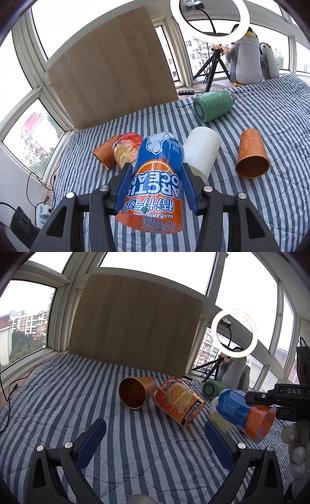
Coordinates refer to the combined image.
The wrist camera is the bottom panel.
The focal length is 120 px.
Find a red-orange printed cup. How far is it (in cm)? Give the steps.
Pixel: (179, 403)
Edge pixels: (161, 385), (196, 416)
Size in pixels = √((196 - 161)² + (416 - 385)²) = 47 px
Actual size ≈ 10.1 cm
Distance from the camera = focal length × actual size / size in pixels = 120 × 10.1 / 47 = 25.8 cm
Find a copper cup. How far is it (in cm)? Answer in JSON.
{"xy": [135, 393], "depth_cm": 30.2}
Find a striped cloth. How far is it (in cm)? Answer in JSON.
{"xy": [58, 407], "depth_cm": 18.2}
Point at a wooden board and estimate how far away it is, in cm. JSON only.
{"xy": [135, 325], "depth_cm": 43.6}
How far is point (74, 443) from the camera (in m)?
0.063
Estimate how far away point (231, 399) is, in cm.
19.6
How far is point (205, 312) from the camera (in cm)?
48.8
